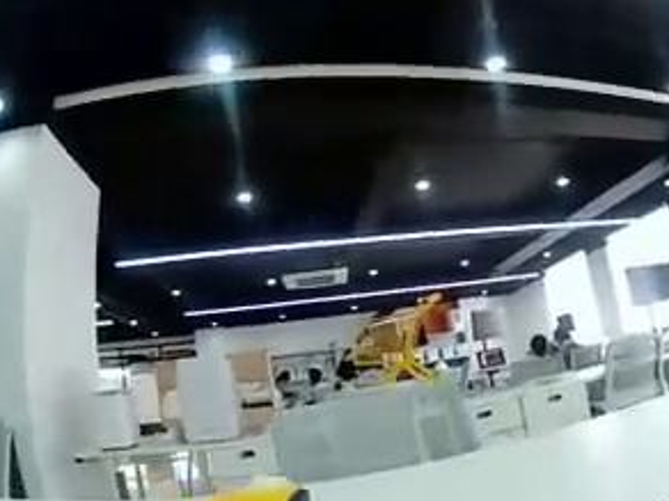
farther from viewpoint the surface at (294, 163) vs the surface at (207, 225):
surface at (207, 225)
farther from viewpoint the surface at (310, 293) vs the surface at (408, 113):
surface at (310, 293)
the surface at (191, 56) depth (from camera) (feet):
9.3
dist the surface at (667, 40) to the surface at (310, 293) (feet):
15.4
